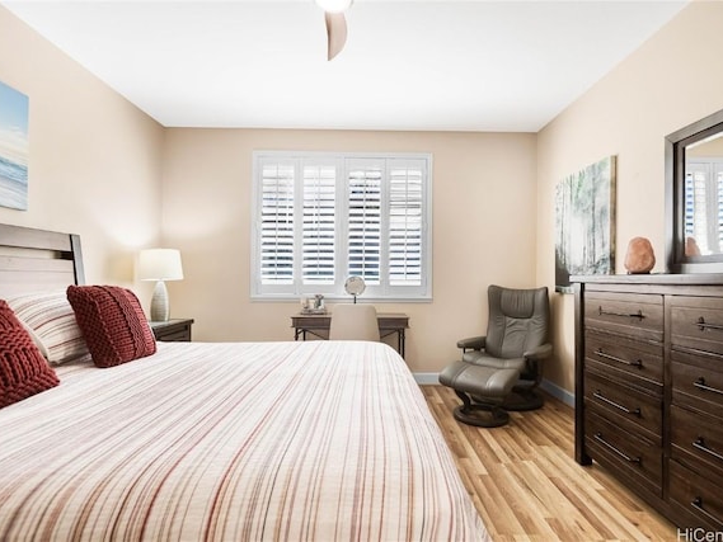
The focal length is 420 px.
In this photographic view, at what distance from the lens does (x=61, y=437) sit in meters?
1.10

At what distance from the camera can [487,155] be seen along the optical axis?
179 inches

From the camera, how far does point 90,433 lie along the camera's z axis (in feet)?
3.68

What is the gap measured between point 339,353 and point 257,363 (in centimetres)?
45

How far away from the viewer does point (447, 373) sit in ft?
11.2

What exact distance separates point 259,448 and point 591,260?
3194mm

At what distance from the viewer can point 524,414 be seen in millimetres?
3557

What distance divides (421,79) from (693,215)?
2088mm

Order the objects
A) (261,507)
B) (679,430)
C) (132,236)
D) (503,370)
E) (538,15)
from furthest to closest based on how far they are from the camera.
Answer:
(132,236) > (503,370) > (538,15) > (679,430) > (261,507)

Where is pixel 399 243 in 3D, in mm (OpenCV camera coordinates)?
(413, -300, 4544)

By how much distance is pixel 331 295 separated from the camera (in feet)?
14.9

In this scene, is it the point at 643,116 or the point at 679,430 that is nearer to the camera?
the point at 679,430

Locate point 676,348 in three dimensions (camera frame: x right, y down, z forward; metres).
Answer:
(1.38, 0.34, 1.81)

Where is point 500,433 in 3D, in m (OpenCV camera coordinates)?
(1.02, 1.20, 3.09)

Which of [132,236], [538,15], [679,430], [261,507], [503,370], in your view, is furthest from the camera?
[132,236]

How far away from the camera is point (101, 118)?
349cm

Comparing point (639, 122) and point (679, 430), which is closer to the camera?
point (679, 430)

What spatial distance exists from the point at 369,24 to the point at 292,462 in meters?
2.59

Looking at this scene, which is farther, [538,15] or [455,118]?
[455,118]

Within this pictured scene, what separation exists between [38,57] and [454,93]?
2966mm

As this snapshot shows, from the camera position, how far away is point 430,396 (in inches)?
160

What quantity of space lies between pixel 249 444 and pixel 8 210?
250 centimetres

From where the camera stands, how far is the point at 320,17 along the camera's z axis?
2578 mm
